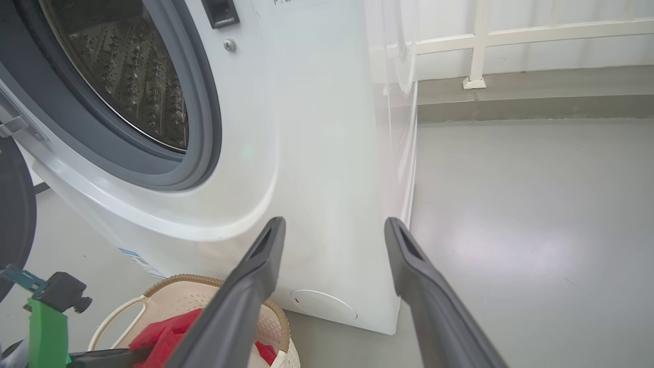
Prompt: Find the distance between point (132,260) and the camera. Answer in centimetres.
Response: about 70.1 centimetres

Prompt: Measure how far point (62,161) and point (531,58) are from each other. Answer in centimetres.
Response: about 138.4 centimetres

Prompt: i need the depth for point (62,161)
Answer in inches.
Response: about 15.1 inches

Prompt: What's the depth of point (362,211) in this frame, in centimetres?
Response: about 21.5 centimetres

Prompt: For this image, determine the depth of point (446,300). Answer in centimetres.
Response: about 6.4 centimetres

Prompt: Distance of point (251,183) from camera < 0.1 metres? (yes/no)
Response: no

